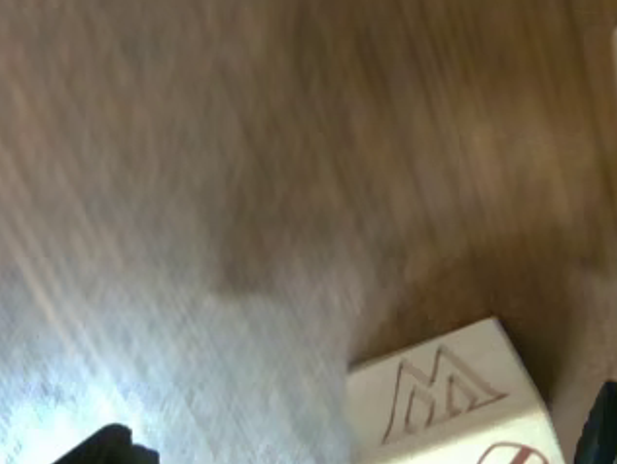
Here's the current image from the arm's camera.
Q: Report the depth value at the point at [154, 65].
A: Its depth is about 4.1 in.
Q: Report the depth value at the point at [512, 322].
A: Depth: 4.7 in.
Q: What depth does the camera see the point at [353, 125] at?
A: About 4.2 in from the camera.
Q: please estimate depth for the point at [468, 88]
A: About 4.1 in.
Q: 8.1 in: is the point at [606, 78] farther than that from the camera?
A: no
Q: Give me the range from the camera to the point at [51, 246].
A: Looks like 4.5 in.
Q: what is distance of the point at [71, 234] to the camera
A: Looks like 4.5 in.
